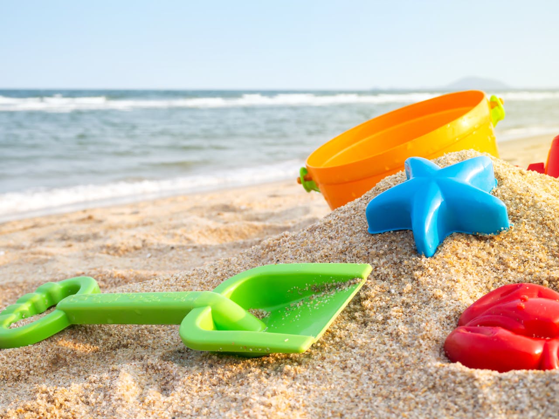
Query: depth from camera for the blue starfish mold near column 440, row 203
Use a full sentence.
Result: The camera sees the blue starfish mold near column 440, row 203 at a depth of 47.6 centimeters.
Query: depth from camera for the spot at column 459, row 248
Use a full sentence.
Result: The camera sees the spot at column 459, row 248 at a depth of 48.5 centimeters.
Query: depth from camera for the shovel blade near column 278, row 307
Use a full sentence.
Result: The camera sees the shovel blade near column 278, row 307 at a depth of 49.3 centimeters.
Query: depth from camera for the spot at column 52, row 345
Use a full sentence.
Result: The camera sees the spot at column 52, row 345 at a depth of 49.6 centimeters.
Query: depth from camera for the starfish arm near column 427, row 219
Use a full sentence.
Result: The camera sees the starfish arm near column 427, row 219 at a depth of 46.9 centimeters.
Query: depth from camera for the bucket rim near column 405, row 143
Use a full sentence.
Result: The camera sees the bucket rim near column 405, row 143 at a depth of 59.1 centimeters.
